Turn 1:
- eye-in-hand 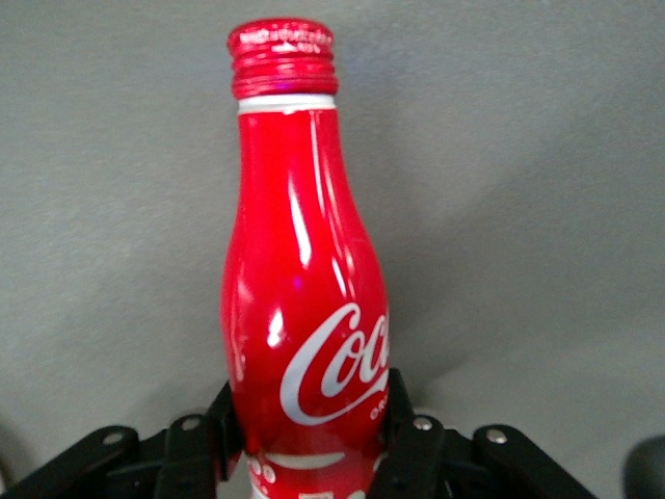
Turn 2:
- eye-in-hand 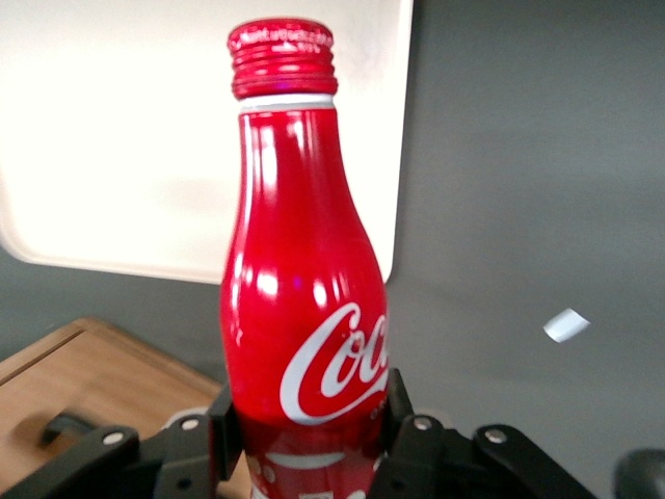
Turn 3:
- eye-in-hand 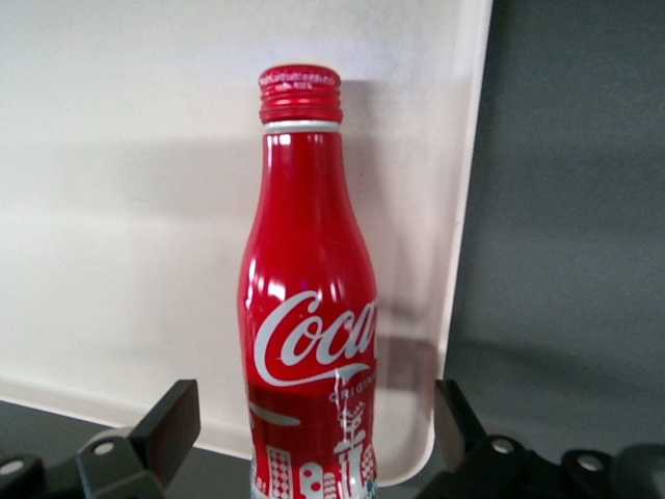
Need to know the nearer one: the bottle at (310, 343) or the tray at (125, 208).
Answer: the bottle
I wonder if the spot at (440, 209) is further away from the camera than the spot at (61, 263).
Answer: no
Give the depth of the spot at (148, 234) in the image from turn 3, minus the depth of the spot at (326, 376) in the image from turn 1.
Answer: 9.0 centimeters
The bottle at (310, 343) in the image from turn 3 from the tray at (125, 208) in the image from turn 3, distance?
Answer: 12.9 centimeters
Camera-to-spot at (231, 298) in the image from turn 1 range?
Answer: 11.5 centimeters
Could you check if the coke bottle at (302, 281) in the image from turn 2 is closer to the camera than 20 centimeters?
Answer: yes
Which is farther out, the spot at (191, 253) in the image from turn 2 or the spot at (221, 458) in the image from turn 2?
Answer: the spot at (191, 253) in the image from turn 2
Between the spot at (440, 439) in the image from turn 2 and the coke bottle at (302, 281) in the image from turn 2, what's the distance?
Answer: 5.2 centimeters
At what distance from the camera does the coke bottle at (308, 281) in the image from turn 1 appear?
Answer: 10.7 centimeters
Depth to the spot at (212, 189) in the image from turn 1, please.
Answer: 14.8 centimeters
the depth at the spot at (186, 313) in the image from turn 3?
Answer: 20.9 centimeters
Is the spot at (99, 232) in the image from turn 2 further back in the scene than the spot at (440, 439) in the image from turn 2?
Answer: yes
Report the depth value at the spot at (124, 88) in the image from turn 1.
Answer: 13.8 centimeters
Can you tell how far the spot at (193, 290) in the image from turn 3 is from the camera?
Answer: 20.4 centimeters
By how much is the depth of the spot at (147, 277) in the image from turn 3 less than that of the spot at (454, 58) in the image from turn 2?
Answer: 7.6 centimeters
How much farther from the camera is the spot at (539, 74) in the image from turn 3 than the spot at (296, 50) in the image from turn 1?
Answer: 4.2 centimeters
